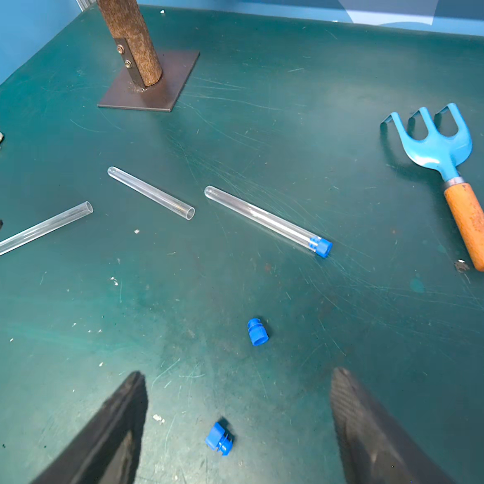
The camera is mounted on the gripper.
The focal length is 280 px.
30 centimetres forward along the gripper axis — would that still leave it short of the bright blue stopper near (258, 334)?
no
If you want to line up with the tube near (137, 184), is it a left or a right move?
left
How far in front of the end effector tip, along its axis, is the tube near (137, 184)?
30.7 centimetres
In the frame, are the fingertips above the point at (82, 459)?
yes
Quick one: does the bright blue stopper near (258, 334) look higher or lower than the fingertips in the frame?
higher
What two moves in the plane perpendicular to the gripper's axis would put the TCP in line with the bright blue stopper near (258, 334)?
right: 2.2 centimetres; down: 10.8 centimetres
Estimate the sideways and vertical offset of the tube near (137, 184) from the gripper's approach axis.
left: 13.5 centimetres; down: 2.9 centimetres
